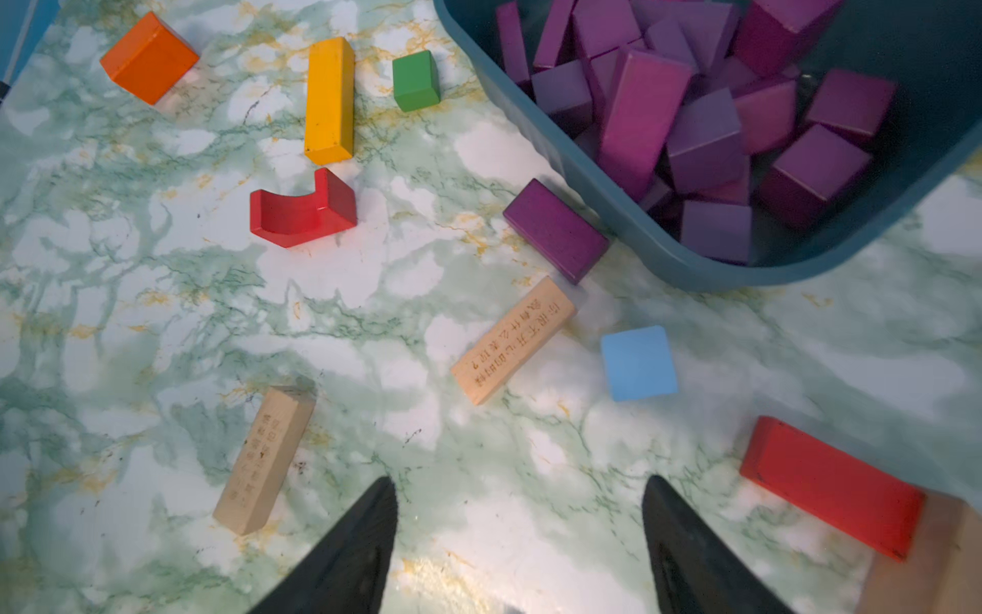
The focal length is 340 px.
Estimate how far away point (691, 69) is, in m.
0.149
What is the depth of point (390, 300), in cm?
22.1
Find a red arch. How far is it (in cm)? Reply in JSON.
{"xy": [303, 207], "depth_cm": 23.2}
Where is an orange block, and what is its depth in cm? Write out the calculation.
Pixel: (149, 58)
Edge pixels: (122, 87), (175, 34)
Size in the image = sqrt((175 - 122)**2 + (87 - 34)**2) = 75 px
Actual size ~ 6.0 cm
Depth = focal length * actual size / size in the image = 340 * 6.0 / 75 = 27.2 cm
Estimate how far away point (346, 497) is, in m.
0.200
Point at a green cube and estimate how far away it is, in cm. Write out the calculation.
Pixel: (416, 80)
Edge pixels: (393, 86), (437, 77)
Size in the image = sqrt((437 - 393)**2 + (86 - 77)**2) = 45 px
Actual size ~ 3.2 cm
Depth = focal length * actual size / size in the image = 340 * 3.2 / 45 = 24.2 cm
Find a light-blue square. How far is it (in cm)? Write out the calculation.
Pixel: (640, 364)
Edge pixels: (605, 370), (672, 357)
Size in the image = sqrt((672 - 605)**2 + (370 - 357)**2) = 68 px
Actual size ~ 3.1 cm
Depth = focal length * actual size / size in the image = 340 * 3.1 / 68 = 15.5 cm
